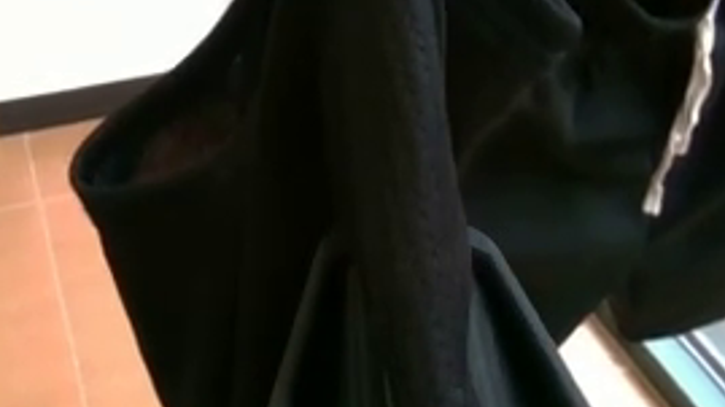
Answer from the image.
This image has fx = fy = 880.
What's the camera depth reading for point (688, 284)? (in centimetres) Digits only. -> 72.5
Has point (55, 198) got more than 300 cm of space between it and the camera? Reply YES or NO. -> NO
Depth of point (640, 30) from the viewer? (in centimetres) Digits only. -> 53.4
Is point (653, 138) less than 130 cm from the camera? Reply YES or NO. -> YES
